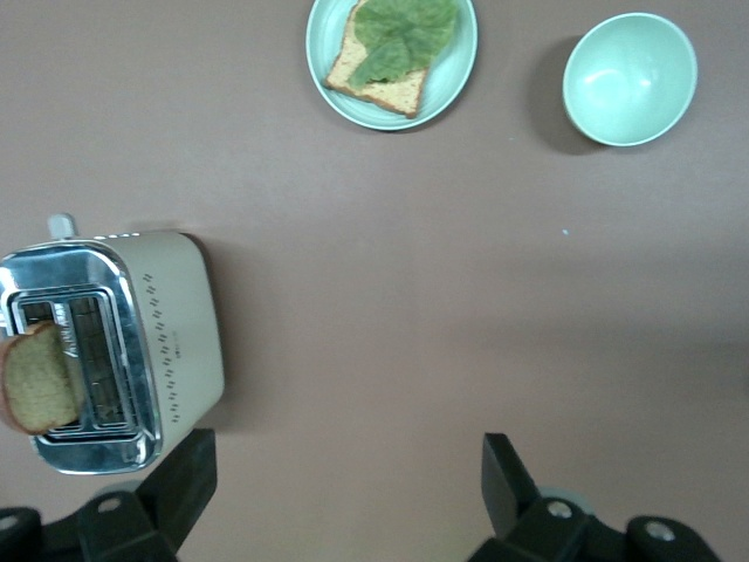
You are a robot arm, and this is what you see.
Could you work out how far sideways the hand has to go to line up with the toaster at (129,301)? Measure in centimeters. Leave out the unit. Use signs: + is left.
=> +23.6
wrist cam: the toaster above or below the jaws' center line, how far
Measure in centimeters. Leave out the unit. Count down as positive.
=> -2.2
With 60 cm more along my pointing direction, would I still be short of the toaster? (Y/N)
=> N
